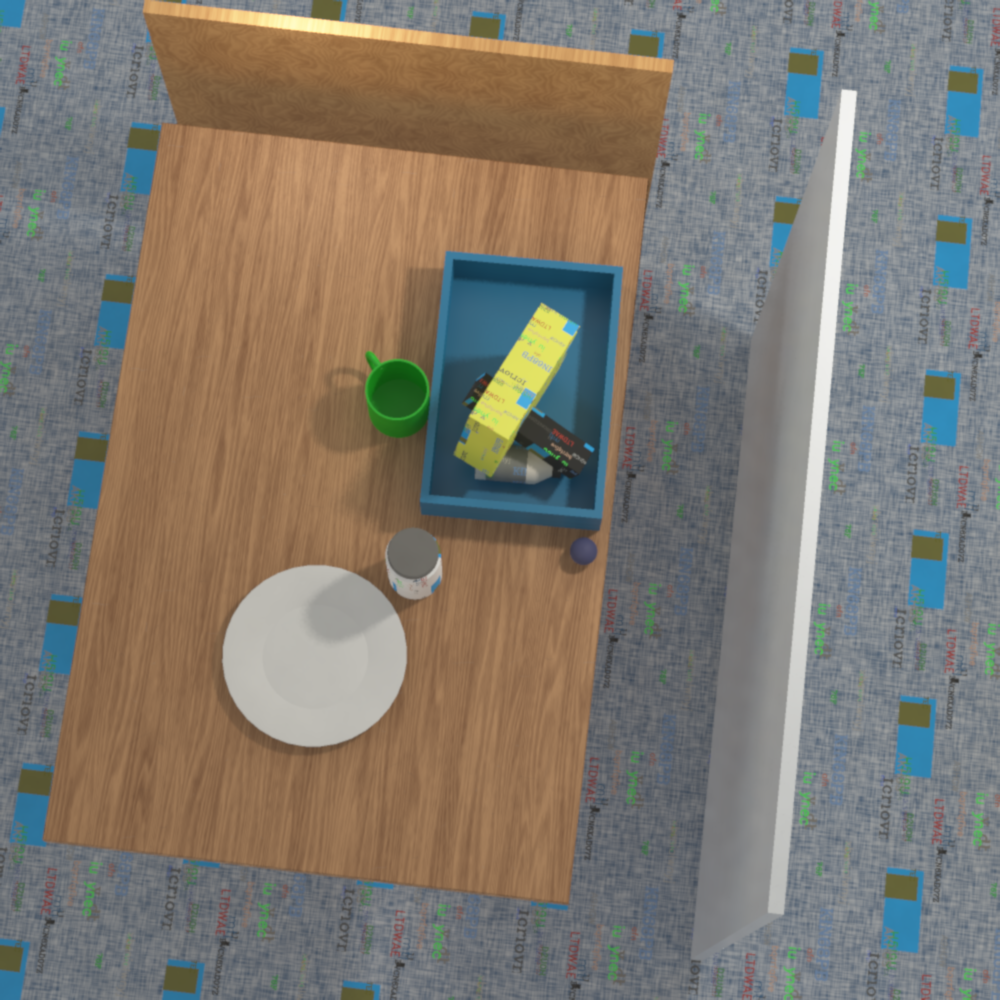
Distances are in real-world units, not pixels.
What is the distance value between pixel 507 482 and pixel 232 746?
54.9cm

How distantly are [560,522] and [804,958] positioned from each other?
3.420 ft

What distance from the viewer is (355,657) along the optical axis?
3.33 metres

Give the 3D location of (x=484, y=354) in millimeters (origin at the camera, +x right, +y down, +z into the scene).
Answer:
(-23, -215, 3445)

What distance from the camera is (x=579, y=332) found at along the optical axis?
11.333 ft

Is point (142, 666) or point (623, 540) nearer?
point (142, 666)

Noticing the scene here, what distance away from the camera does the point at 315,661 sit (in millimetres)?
3329

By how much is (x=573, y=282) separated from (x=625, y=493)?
2.507 ft

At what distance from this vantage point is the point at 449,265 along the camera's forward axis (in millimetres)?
3402

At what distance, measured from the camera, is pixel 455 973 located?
3937 mm

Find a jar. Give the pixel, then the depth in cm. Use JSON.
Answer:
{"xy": [414, 563], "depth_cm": 322.7}

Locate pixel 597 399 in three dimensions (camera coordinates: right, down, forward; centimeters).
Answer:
(14.3, -14.8, 342.9)

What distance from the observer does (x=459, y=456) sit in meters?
3.34

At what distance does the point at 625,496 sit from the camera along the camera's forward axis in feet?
13.59

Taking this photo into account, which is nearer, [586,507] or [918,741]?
[586,507]

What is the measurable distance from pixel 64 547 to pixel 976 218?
1.75 m

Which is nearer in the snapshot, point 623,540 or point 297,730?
point 297,730

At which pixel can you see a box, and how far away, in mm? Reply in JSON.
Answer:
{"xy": [515, 389], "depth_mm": 3217}

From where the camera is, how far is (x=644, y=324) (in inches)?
166.19
